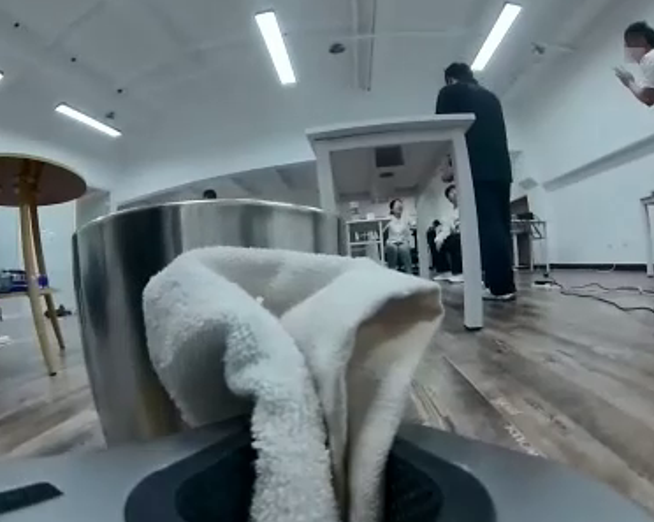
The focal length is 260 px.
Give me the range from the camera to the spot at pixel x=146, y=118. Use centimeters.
438.7 centimeters
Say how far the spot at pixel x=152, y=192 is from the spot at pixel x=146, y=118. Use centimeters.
154.3 centimeters
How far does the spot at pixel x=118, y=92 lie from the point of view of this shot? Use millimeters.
3443 millimeters
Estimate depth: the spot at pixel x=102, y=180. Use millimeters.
4232 millimeters
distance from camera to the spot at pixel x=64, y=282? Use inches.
132.1 inches
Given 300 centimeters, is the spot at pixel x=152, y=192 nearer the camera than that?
Nope
